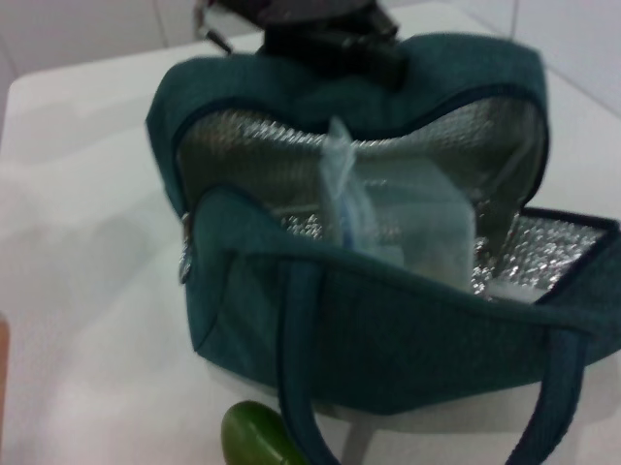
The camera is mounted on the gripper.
[request] Guess how far point (210, 335) is from the lens.
a. 13.5 inches
b. 26.7 inches
[reply] a. 13.5 inches
[request] Tell me the distance between point (179, 178) and the lunch box at (408, 218).
a. 2.3 inches
b. 4.8 inches
c. 1.1 inches
d. 10.1 inches
[reply] b. 4.8 inches
[request] How far does the camera sit from the lunch box at (408, 218)?
a. 20.7 inches
b. 11.6 inches
[reply] b. 11.6 inches
[request] For this image, determine the depth of point (179, 178).
a. 12.4 inches
b. 6.9 inches
[reply] a. 12.4 inches
[request] Measure the straight-line distance from point (604, 449) to point (83, 208).
a. 17.4 inches
b. 3.8 inches
c. 8.1 inches
[reply] a. 17.4 inches
[request] Checking: how far is point (210, 335) from point (187, 139)?
a. 4.6 inches
b. 8.8 inches
[reply] a. 4.6 inches
